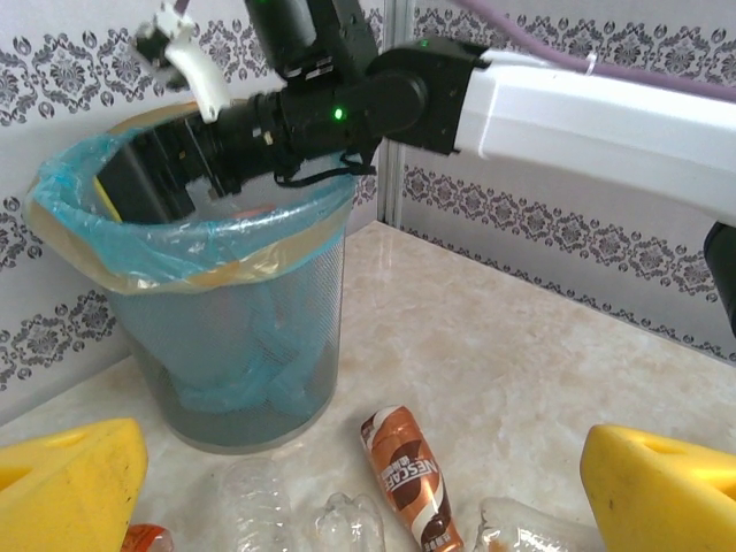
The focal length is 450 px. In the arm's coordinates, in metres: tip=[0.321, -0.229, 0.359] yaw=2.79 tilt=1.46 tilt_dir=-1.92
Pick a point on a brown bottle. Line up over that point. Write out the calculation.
Brown bottle: pixel (407, 470)
Spot straight below the gripper: below the image
Offset right in the image ≈ 0.045 m
Offset up in the image ≈ 0.188 m
Image right, in the arm's axes = (cos(yaw), sin(yaw)) = (cos(2.79), sin(2.79)) = (-0.939, 0.344)
Image up, in the arm's axes = (-sin(yaw), cos(yaw)) = (-0.344, -0.939)
Move = offset right × image right + offset up × image up = 0.045 × (-0.939, 0.344) + 0.188 × (-0.344, -0.939) = (-0.107, -0.161) m
Target = tip + move = (0.321, -0.229) + (-0.107, -0.161) = (0.214, -0.390) m
Distance to move = √((-0.107)² + (-0.161)²) = 0.193 m
Lined up to begin with (within 0.02 m)? 0.193 ≥ 0.02, so no
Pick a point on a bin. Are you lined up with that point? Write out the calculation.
Bin: pixel (225, 298)
Spot straight below the gripper: below the image
Offset right in the image ≈ -0.107 m
Offset up in the image ≈ 0.230 m
Image right, in the arm's axes = (cos(yaw), sin(yaw)) = (cos(2.79), sin(2.79)) = (-0.939, 0.344)
Image up, in the arm's axes = (-sin(yaw), cos(yaw)) = (-0.344, -0.939)
Move = offset right × image right + offset up × image up = -0.107 × (-0.939, 0.344) + 0.230 × (-0.344, -0.939) = (0.021, -0.253) m
Target = tip + move = (0.321, -0.229) + (0.021, -0.253) = (0.342, -0.482) m
Distance to move = √(0.021² + (-0.253)²) = 0.254 m
Lined up (within 0.02 m)? 0.254 ≥ 0.02, so no
